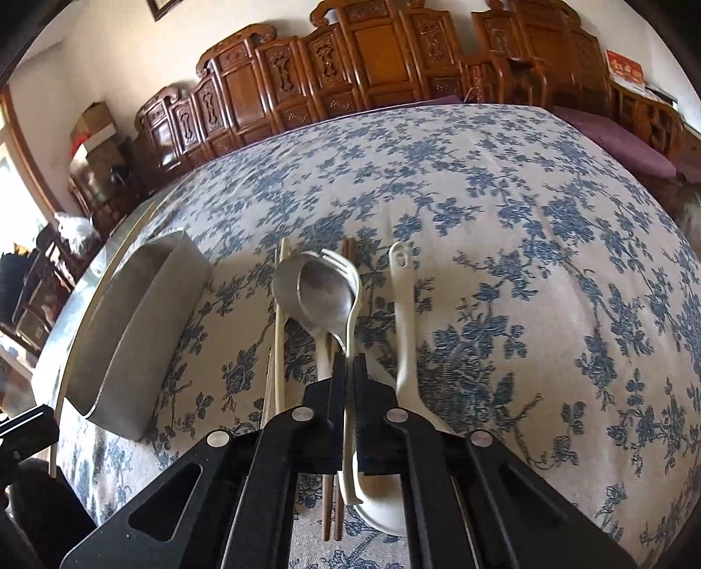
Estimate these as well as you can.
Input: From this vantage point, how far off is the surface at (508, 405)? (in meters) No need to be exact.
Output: Depth: 0.11 m.
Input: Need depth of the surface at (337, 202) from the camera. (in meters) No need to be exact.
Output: About 0.27 m from the camera.
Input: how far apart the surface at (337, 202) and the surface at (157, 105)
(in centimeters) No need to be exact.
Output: The distance is about 183 cm.
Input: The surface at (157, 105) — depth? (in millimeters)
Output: Its depth is about 1069 mm.
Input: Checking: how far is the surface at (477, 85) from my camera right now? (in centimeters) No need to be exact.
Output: 63 cm or so.
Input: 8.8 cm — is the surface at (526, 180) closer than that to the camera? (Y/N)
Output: N
